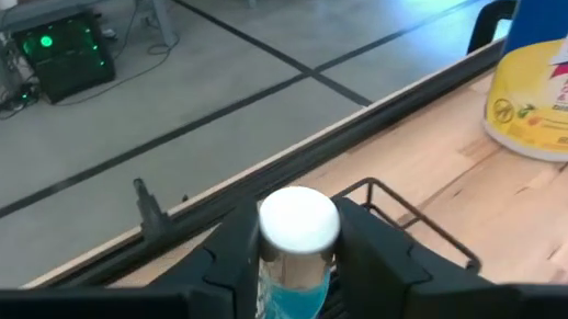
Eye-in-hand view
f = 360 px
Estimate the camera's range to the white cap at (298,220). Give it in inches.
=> 3.7
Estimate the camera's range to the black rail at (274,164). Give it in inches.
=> 14.1
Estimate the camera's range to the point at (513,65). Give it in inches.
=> 12.8
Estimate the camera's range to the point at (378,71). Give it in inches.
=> 89.0
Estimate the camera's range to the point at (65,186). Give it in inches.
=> 67.2
